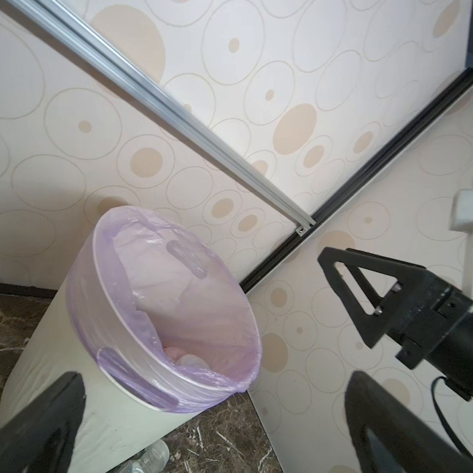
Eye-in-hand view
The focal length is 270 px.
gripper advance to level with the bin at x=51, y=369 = 13.3 centimetres.
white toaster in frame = No.
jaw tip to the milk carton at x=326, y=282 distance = Not in the image.
